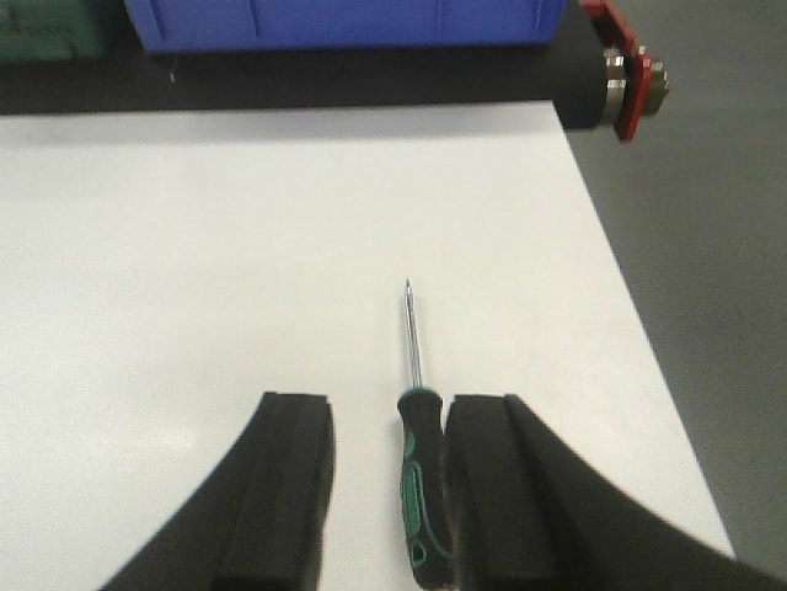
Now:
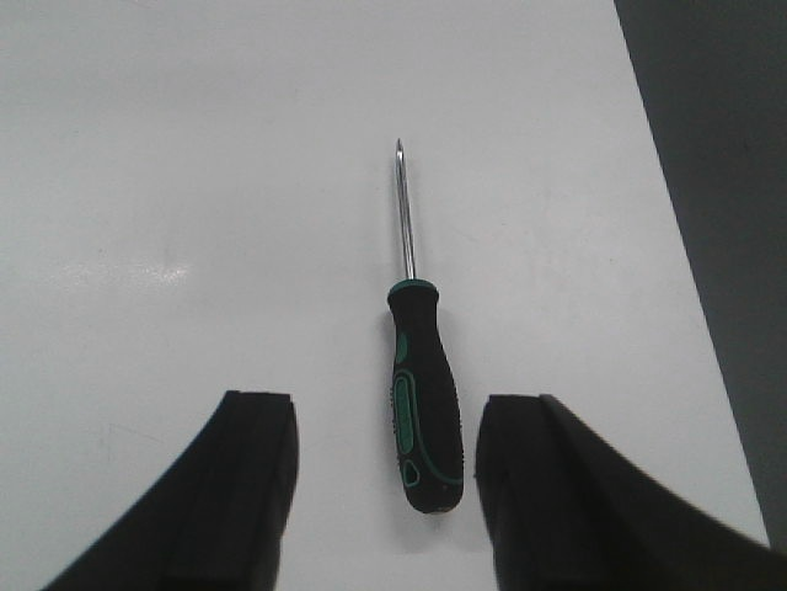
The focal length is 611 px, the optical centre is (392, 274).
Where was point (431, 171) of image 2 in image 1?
[434, 305]
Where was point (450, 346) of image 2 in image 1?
hidden
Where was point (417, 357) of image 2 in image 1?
[423, 449]
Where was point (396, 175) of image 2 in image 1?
[405, 308]
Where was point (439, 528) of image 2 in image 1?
out of view
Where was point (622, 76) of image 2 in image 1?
[594, 230]
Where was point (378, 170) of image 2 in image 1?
[389, 305]
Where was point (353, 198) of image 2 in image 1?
[368, 328]
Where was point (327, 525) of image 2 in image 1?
out of view
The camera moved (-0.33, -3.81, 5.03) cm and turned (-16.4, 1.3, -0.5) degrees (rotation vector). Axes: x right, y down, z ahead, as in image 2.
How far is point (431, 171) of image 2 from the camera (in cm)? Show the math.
Match in image 1: (434, 305)
Lens distortion: small
Corrected for the turn = (434, 305) rotated by (16.4, -1.3, 0.5) degrees = (421, 128)
Shift in y = 128 - 171 = -43 px
Pixels from centre = 128 - 274 = -146 px
Depth = (focal length * move down - pixels from centre * move ahead) / shift = (611 * (-3.81) - (-146) * 5.03) / (-43) = (-2327.91 - (-734.38)) / (-43) = -1593.53 / (-43) = 37.1 cm
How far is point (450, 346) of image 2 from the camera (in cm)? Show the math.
Match in image 1: hidden, so can't triangulate
Depth ~ 31.4 cm
